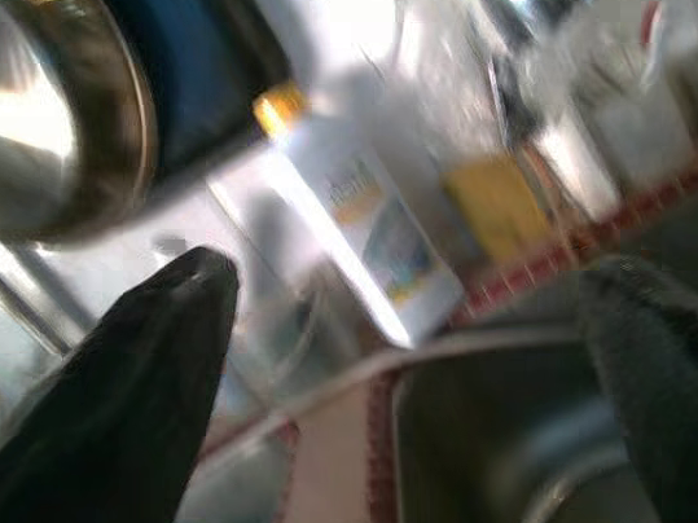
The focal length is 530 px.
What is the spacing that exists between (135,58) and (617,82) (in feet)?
1.224

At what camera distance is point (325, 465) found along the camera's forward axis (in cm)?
37.0

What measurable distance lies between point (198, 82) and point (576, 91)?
0.985 feet

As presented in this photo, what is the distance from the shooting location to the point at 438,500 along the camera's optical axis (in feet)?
1.194

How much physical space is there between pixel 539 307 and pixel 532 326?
0.058 ft

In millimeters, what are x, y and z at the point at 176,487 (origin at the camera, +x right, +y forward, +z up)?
(-24, 74, -31)

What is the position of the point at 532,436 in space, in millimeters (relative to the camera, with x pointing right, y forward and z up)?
(161, 453, -153)

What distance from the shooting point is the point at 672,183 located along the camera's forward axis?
412 mm

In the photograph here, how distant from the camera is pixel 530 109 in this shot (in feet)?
1.263

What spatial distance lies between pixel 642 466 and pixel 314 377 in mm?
367

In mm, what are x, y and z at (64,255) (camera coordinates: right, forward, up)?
(-283, 530, 6)

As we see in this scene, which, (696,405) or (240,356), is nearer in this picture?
(696,405)

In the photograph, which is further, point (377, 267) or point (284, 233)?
point (284, 233)

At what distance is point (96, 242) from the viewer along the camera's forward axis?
1.718 feet

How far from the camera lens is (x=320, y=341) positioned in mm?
429

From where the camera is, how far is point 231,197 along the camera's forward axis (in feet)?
1.652

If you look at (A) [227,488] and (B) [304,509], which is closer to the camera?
(B) [304,509]

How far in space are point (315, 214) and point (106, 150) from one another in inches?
7.00

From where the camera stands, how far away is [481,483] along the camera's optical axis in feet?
1.424

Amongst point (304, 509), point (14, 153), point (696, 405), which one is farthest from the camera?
point (14, 153)

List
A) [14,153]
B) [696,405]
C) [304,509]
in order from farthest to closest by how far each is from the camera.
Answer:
[14,153], [304,509], [696,405]

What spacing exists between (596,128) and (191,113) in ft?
1.087

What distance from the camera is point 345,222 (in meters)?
0.402
